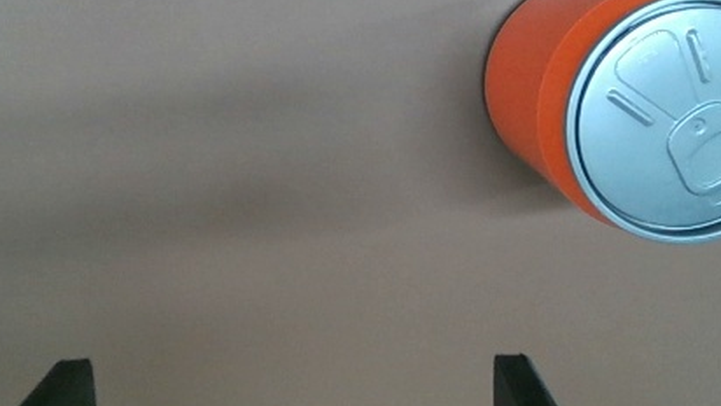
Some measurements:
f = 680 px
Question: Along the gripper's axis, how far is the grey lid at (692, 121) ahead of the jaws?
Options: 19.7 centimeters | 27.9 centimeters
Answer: 27.9 centimeters

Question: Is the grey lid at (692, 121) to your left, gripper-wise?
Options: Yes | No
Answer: No

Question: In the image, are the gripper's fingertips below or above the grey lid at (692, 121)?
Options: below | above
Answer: below

